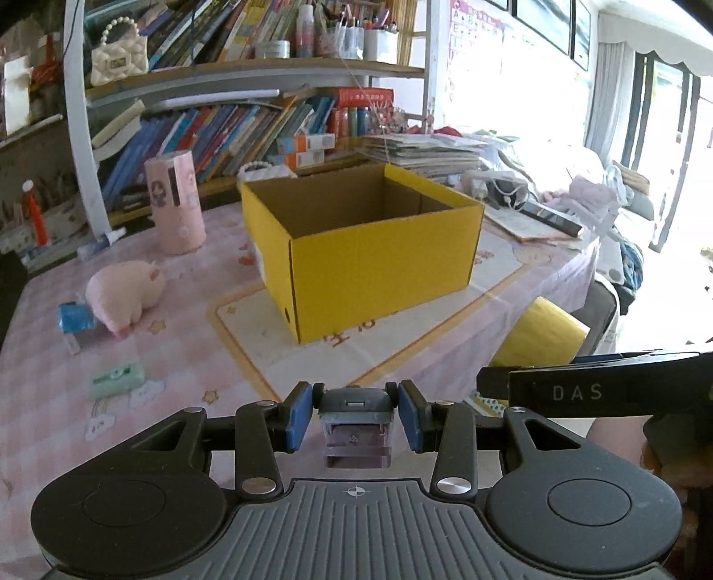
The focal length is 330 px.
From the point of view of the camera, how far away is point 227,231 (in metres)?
0.573

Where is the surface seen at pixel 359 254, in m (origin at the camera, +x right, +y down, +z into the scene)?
(0.001, -0.052, 0.314)

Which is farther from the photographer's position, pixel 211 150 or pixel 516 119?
pixel 516 119

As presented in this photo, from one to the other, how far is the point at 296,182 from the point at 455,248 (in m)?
0.244

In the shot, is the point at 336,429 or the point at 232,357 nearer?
the point at 336,429

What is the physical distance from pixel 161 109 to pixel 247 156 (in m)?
0.265

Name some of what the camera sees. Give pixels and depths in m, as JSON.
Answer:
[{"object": "yellow tape", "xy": [539, 333], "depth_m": 0.183}, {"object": "blue packet", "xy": [74, 309], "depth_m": 0.296}, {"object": "bookshelf", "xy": [250, 120], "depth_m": 0.702}, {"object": "pink checked table", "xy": [178, 357], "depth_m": 0.320}, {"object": "open yellow cardboard box", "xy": [379, 249], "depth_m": 0.322}, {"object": "pink plush pig", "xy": [122, 290], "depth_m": 0.324}]

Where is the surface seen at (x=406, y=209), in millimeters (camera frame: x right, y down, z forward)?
(75, -155, 501)

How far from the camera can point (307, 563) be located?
0.041m

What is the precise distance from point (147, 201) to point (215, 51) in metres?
0.386

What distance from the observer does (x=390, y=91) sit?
92.0cm

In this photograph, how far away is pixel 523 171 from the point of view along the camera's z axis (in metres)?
1.444

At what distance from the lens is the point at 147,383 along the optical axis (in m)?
0.287

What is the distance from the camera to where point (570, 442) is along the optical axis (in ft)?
0.228

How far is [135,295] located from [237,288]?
139 mm

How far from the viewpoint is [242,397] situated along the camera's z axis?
28.6 centimetres

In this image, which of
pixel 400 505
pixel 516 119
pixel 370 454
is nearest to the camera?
pixel 400 505

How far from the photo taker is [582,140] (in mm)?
2523
